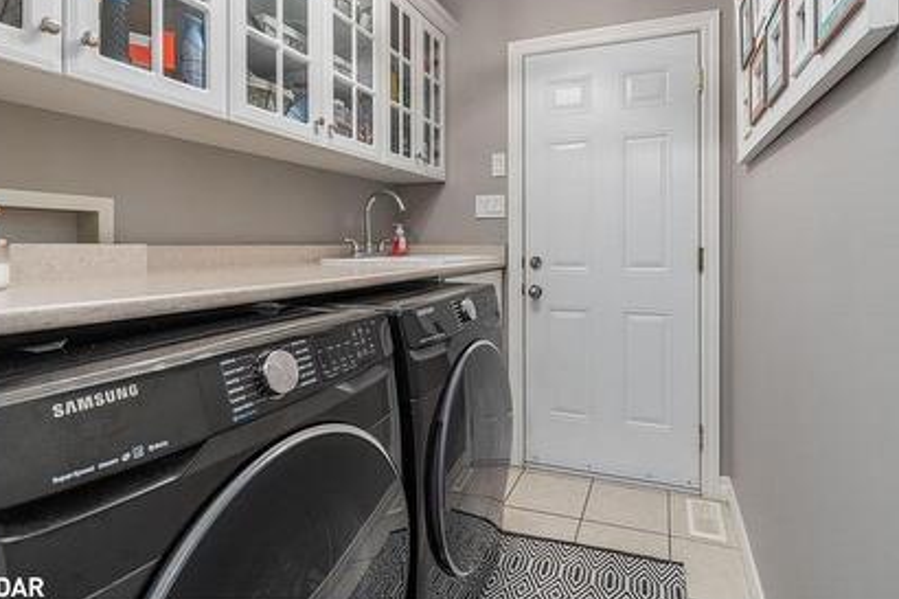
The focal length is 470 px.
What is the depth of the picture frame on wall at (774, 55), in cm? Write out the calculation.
Edge pixels: (774, 11), (775, 102)
Actual size ≈ 21.7 cm
Size in the image = √((775 − 774)² + (102 − 11)²) = 91 px
Distance = focal length × actual size / size in the image = 470 × 21.7 / 91 = 112.1 cm
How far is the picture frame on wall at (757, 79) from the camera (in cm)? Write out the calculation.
Edge pixels: (756, 49), (756, 124)
Actual size ≈ 21.7 cm
Size in the image = 124 − 49 = 75 px
Distance = focal length × actual size / size in the image = 470 × 21.7 / 75 = 136.0 cm
